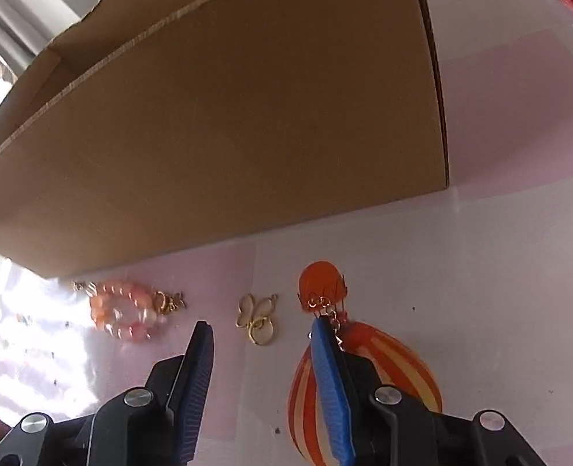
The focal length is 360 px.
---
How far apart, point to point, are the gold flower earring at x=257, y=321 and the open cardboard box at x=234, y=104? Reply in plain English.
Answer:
It comes to 3.7 inches.
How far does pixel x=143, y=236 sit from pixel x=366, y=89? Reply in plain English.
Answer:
Straight line: 5.4 inches.
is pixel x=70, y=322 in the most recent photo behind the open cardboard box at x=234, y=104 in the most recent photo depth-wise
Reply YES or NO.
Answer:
YES
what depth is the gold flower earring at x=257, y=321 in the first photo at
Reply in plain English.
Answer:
Looks like 6.1 inches.
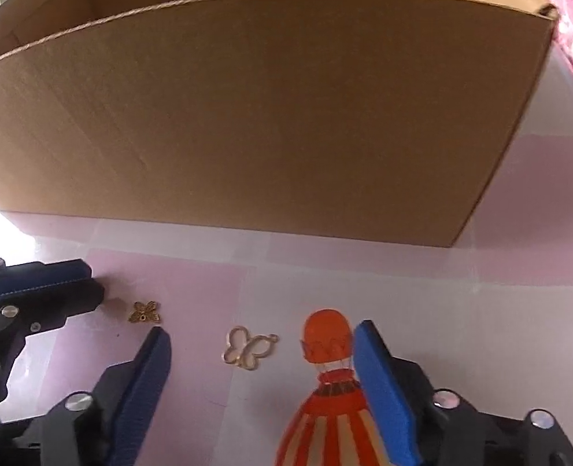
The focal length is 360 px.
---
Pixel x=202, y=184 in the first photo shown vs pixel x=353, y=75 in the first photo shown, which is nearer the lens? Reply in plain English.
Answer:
Pixel x=353, y=75 in the first photo shown sits closer.
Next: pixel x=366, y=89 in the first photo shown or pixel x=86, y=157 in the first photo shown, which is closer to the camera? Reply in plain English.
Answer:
Looks like pixel x=366, y=89 in the first photo shown.
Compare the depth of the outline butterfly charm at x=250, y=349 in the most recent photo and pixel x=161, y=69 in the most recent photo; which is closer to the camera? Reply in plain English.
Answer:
Pixel x=161, y=69 in the most recent photo is closer.
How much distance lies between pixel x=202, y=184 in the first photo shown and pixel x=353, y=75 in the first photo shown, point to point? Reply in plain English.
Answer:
The distance is about 3.0 inches.
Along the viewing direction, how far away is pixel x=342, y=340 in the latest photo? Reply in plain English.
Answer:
The camera is 5.2 inches from pixel x=342, y=340 in the latest photo.
